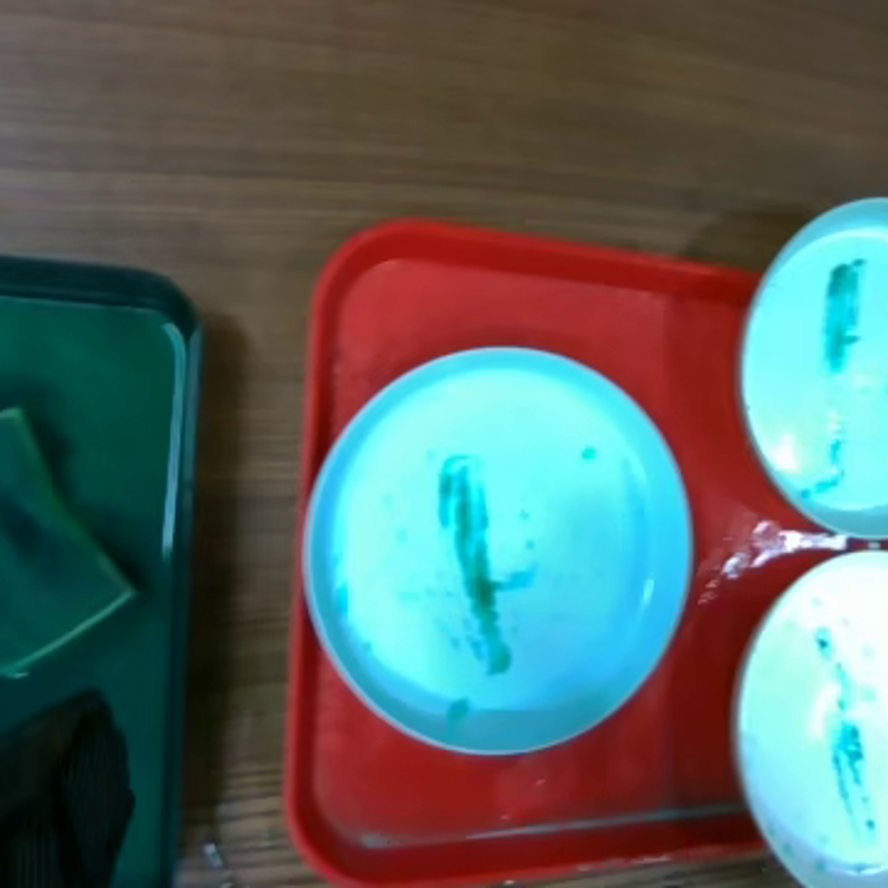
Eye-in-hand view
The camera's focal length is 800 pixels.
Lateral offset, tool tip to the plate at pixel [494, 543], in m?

left 0.016

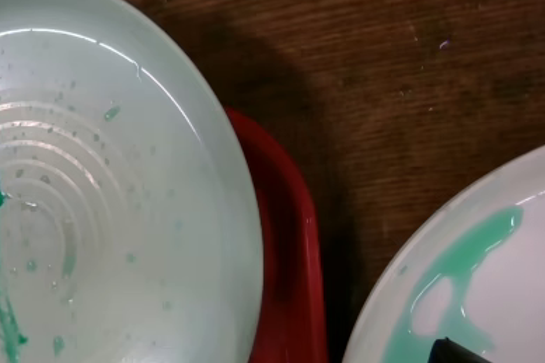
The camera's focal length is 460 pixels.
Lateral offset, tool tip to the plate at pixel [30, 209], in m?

left 0.066

